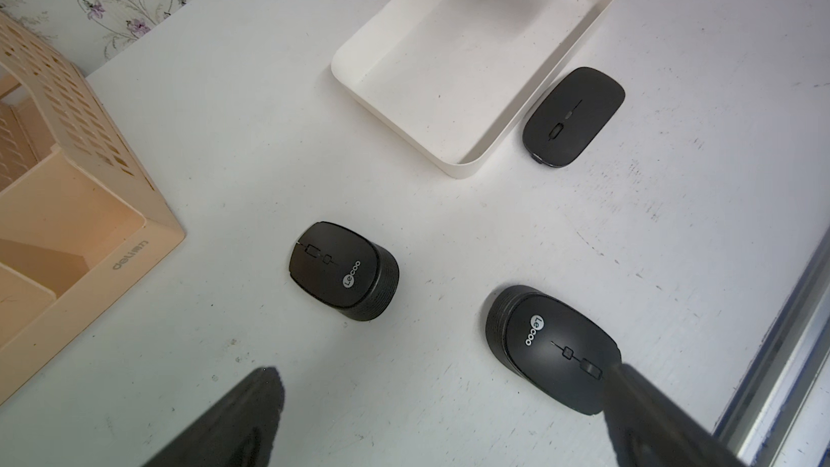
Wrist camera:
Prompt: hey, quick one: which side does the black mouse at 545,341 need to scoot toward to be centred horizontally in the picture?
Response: Left.

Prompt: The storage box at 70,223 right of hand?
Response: Nope.

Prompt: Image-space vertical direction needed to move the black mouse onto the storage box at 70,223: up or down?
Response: Up.

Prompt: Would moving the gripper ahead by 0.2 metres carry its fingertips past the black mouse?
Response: Yep.

